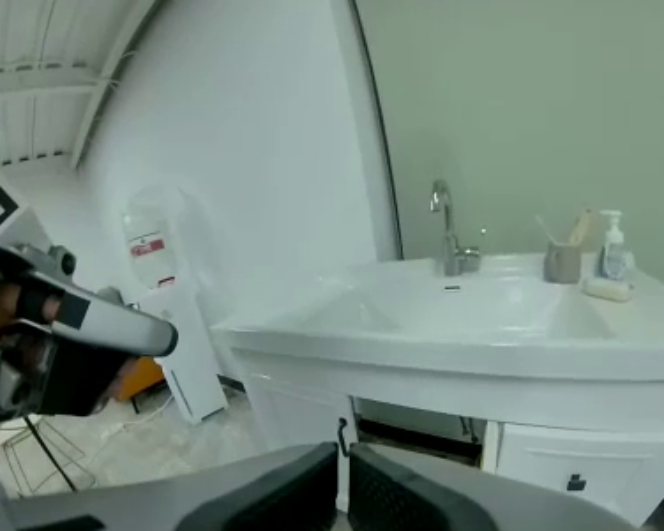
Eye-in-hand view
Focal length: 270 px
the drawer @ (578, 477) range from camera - 24 centimeters
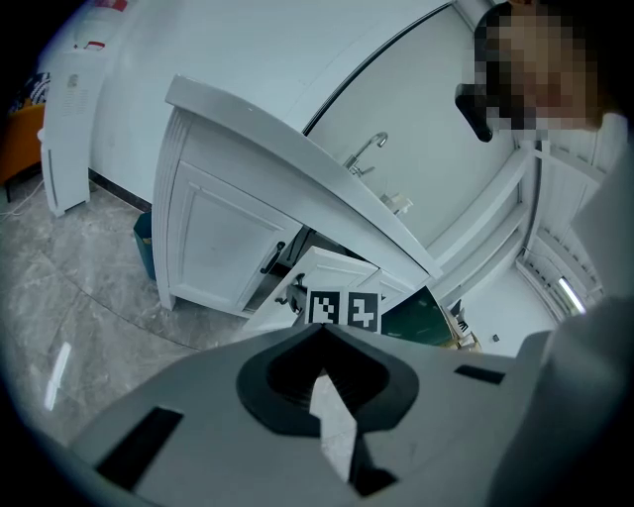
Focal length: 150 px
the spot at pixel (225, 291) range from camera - 44 centimeters
